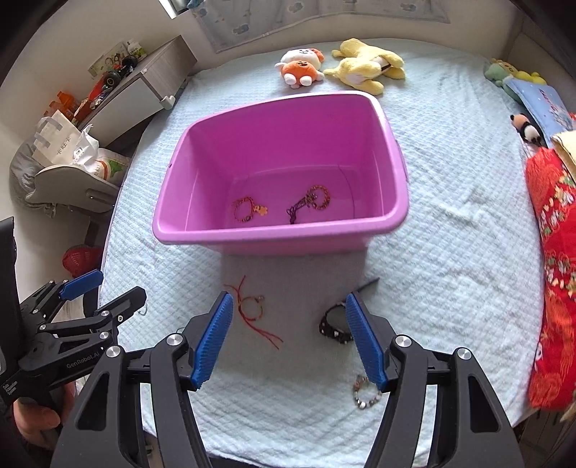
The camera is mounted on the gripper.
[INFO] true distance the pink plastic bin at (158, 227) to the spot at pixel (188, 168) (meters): 0.14
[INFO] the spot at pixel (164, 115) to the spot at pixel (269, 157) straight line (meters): 0.67
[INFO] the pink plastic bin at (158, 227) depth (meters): 0.29
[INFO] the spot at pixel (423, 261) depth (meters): 0.36
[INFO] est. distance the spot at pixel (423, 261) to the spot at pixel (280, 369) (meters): 0.34
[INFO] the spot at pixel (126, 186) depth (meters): 0.63
